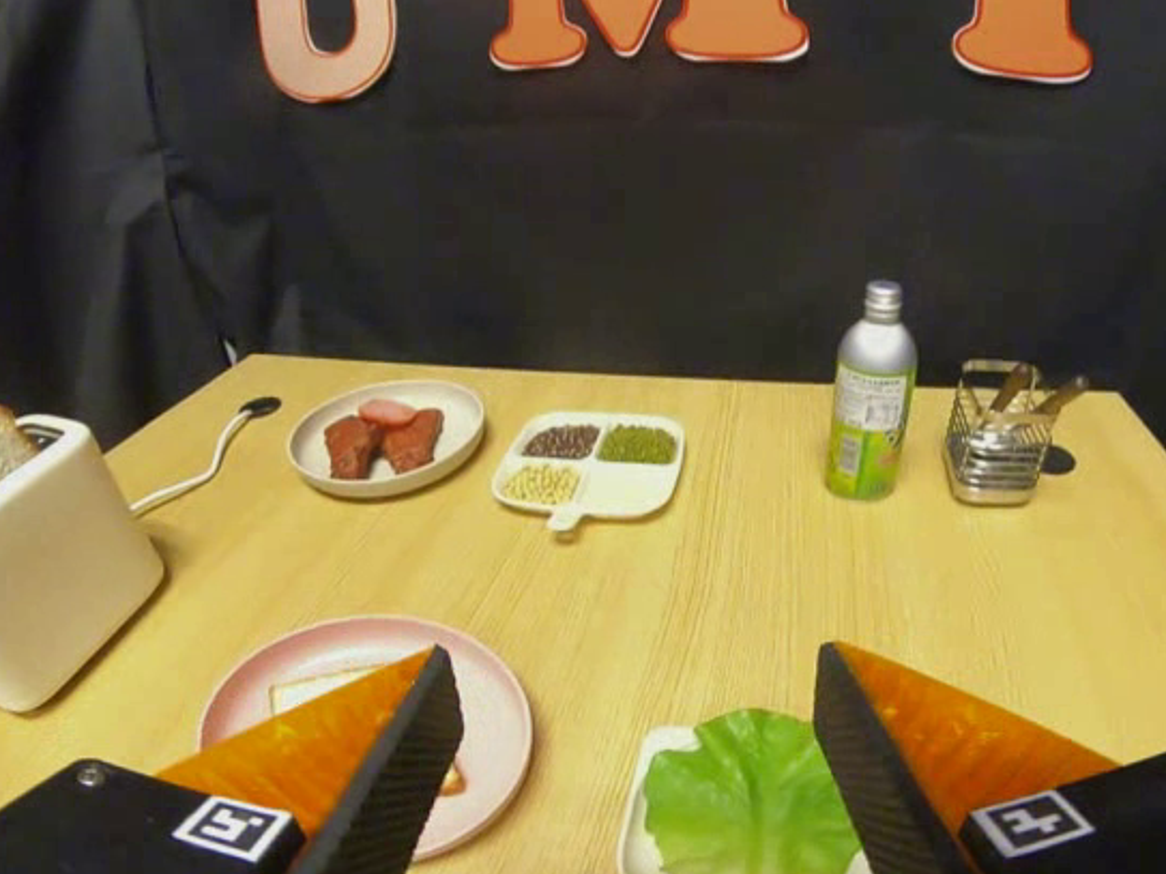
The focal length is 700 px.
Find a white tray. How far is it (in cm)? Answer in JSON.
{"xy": [619, 486], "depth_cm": 59.1}
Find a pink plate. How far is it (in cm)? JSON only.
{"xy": [353, 641], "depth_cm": 40.4}
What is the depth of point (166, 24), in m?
0.901
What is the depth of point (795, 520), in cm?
54.6
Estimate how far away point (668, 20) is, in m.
0.704
